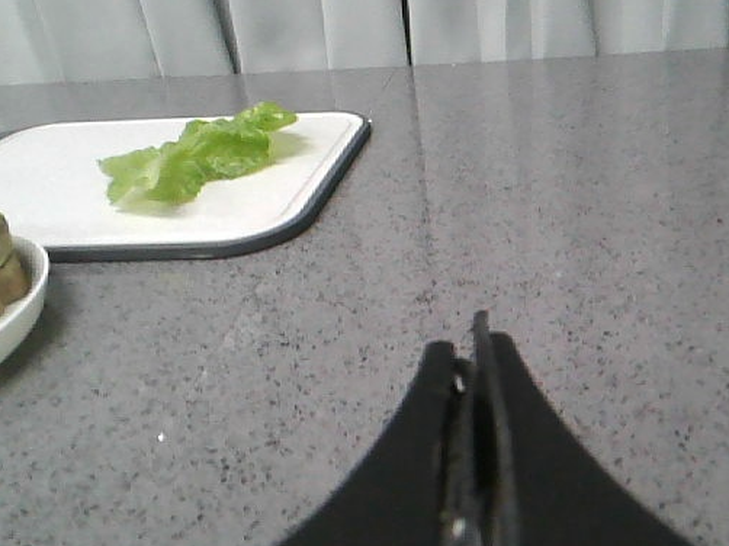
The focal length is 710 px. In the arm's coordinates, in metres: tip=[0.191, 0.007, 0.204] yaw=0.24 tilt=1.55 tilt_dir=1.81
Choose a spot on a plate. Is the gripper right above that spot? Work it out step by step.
Plate: at (23, 312)
Where the gripper would land: below the image
Gap right in the image ≈ -0.197 m
Gap up in the image ≈ 0.170 m
Image right, in the arm's axes = (cos(yaw), sin(yaw)) = (cos(0.24), sin(0.24)) = (0.971, 0.238)
Image up, in the arm's axes = (-sin(yaw), cos(yaw)) = (-0.238, 0.971)
Move = gap right · image right + gap up · image up = -0.197 · (0.971, 0.238) + 0.170 · (-0.238, 0.971) = (-0.232, 0.118) m
Goal = tip + move = (0.191, 0.007) + (-0.232, 0.118) = (-0.041, 0.125) m
Distance to move = √((-0.232)² + 0.118²) = 0.260 m
Lined up (within 0.02 m)? 0.260 ≥ 0.02, so no
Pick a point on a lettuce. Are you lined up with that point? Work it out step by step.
Lettuce: at (224, 148)
Where the gripper would land: below the image
Gap right in the image ≈ -0.173 m
Gap up in the image ≈ 0.372 m
Image right, in the arm's axes = (cos(yaw), sin(yaw)) = (cos(0.24), sin(0.24)) = (0.971, 0.238)
Image up, in the arm's axes = (-sin(yaw), cos(yaw)) = (-0.238, 0.971)
Move = gap right · image right + gap up · image up = -0.173 · (0.971, 0.238) + 0.372 · (-0.238, 0.971) = (-0.257, 0.320) m
Goal = tip + move = (0.191, 0.007) + (-0.257, 0.320) = (-0.066, 0.327) m
Distance to move = √((-0.257)² + 0.320²) = 0.410 m
Lined up (within 0.02 m)? 0.410 ≥ 0.02, so no
